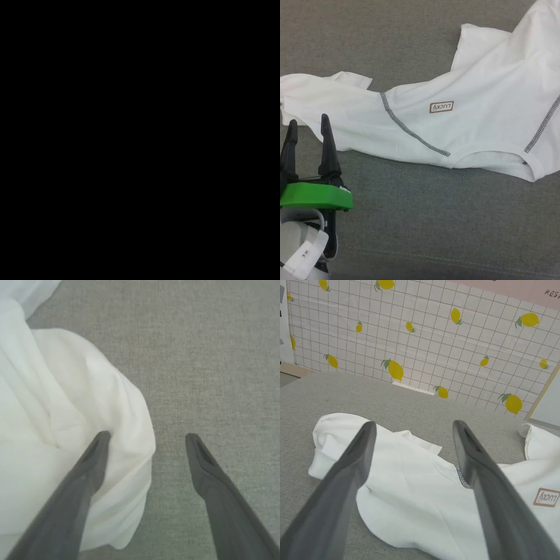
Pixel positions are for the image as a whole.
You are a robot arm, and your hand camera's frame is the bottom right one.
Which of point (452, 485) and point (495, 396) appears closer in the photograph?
point (452, 485)

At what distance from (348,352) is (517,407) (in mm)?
861

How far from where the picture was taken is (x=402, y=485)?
0.223 meters

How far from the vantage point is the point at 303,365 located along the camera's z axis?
100.5 centimetres

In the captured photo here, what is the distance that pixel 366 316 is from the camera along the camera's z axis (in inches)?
32.51

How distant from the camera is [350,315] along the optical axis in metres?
0.832

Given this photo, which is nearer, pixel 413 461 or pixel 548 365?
pixel 413 461

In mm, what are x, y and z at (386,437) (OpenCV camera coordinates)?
(-43, 23, 250)

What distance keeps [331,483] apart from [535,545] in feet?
0.219

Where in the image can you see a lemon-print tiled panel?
(431, 337)

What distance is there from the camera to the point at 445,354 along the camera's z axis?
2.851 ft

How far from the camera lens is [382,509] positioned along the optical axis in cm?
19.8

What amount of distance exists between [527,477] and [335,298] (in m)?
0.965

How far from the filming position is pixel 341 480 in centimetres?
7.3

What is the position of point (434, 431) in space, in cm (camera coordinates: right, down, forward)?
(2.4, 1.9, 32.2)

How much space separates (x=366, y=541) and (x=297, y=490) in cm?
9.1

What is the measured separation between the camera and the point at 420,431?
0.313m

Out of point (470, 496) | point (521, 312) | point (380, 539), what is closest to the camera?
point (380, 539)
